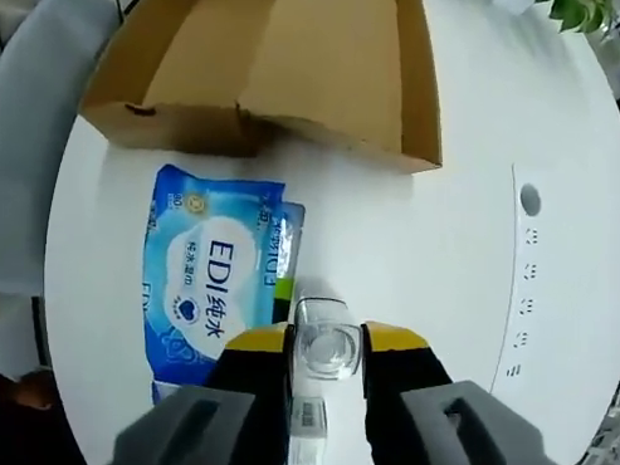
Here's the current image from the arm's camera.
Are the camera and the blue wipes pack seen at (215,277) separated by more than 36cm? Answer yes or no.
Answer: no
Please tell me the depth of pixel (492,269) as seen from the camera. Use centimetres. Number only.
Answer: 23.0
Measure how much further back pixel (328,405) is relative to pixel (239,392). Use centimetres. Number only.
Answer: 15.4
Compute the depth of pixel (380,120) in camera coordinates. Use centimetres. Number only.
Answer: 21.5
Where along the depth axis is pixel (389,96), counting from the camera in centimetres? Number only.
Answer: 22.4
What distance separates pixel (380,120) from the blue wipes pack seen at (215,277) in centimetres? Number only.
Answer: 19.0
Quick one: depth of pixel (302,348) in centimetres? Number only.
Answer: 10.5
Depth reading at pixel (307,333) in centimetres? Number only.
Answer: 10.9
